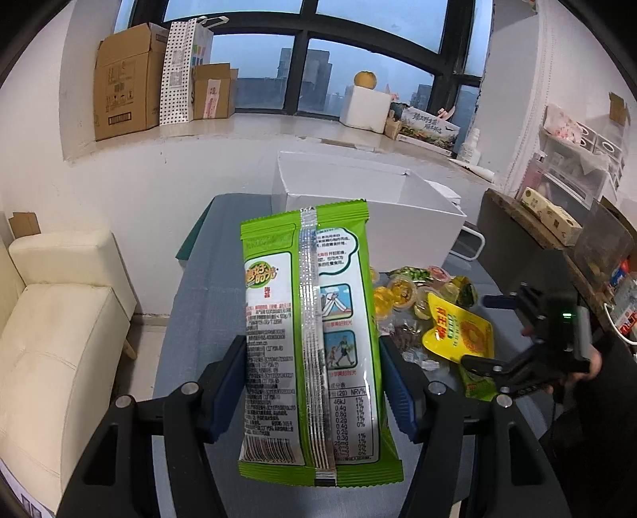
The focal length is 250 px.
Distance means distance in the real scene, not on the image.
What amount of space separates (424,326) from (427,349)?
32mm

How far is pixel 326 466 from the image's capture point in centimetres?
8.1

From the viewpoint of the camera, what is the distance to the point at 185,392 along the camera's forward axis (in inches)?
2.70

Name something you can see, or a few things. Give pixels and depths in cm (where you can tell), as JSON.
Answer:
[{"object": "cream sofa", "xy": [60, 319]}, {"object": "white box", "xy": [398, 199]}, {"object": "grey table", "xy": [199, 319], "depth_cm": 25.8}]

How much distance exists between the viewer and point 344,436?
0.084 meters

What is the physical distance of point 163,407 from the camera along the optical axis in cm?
6.5

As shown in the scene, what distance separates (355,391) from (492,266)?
1.209 m

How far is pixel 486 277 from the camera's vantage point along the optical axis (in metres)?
0.424

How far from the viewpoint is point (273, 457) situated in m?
0.087

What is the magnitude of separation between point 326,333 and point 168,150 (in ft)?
1.962

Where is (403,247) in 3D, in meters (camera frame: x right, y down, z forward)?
(0.133, -0.042, 0.345)

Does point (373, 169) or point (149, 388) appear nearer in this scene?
point (373, 169)

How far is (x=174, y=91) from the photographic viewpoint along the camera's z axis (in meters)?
0.526

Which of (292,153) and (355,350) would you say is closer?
(355,350)

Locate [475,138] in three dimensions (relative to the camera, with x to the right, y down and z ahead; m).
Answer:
(0.652, -0.555, 0.708)

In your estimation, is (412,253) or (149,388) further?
(149,388)

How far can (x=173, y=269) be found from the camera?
695 mm

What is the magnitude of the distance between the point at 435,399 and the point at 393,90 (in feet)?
4.245
